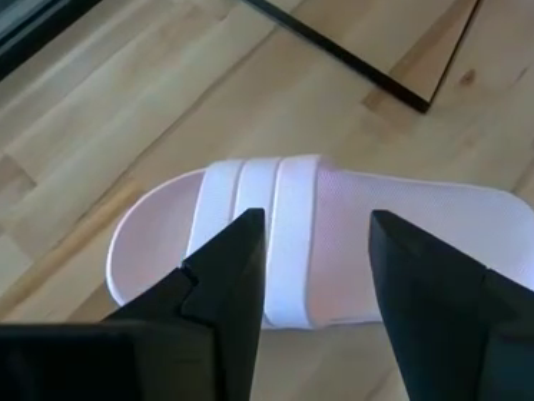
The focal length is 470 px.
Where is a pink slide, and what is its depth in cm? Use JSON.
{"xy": [318, 199], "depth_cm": 25.9}
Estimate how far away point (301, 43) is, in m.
0.368
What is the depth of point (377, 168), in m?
0.320
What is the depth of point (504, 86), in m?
0.339
